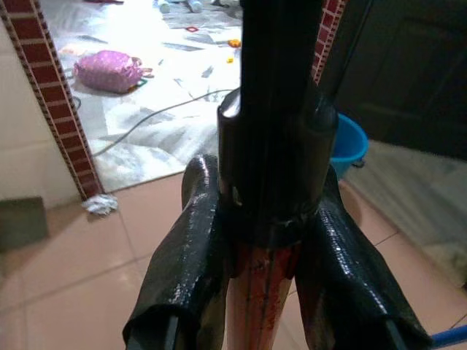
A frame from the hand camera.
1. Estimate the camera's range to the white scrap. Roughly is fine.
About 97 cm.
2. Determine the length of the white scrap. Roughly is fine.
About 11 cm.
